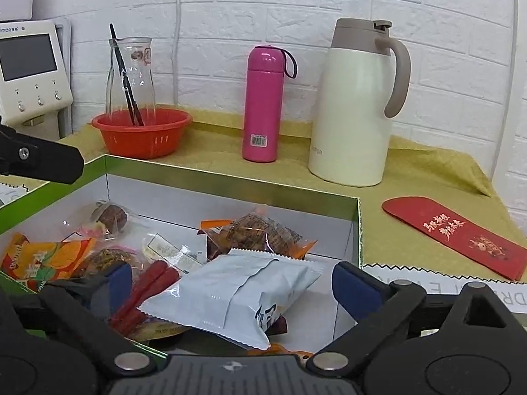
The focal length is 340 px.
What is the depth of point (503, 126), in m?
0.49
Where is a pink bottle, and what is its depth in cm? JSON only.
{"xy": [263, 103], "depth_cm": 55.6}
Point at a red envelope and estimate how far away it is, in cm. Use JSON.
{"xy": [455, 234], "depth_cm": 36.0}
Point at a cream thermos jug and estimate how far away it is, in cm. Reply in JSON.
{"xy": [358, 103], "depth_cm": 46.8}
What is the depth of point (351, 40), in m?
0.45
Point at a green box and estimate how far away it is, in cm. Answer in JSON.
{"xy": [233, 183], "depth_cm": 32.4}
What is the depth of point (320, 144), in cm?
52.7
